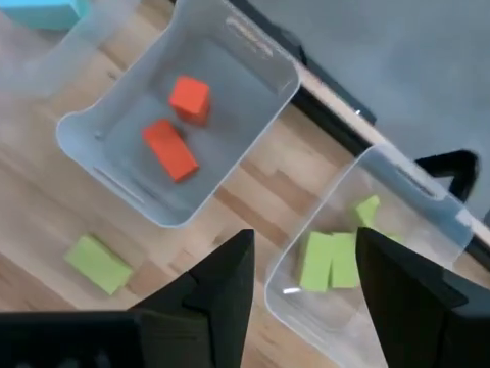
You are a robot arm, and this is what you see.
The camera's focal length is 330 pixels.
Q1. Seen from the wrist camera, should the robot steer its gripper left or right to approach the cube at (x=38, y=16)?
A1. left

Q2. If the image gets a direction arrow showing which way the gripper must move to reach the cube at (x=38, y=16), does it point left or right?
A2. left

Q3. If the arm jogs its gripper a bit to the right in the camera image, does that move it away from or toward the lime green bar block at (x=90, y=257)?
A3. away from

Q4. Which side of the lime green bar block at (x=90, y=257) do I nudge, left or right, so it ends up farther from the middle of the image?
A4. right

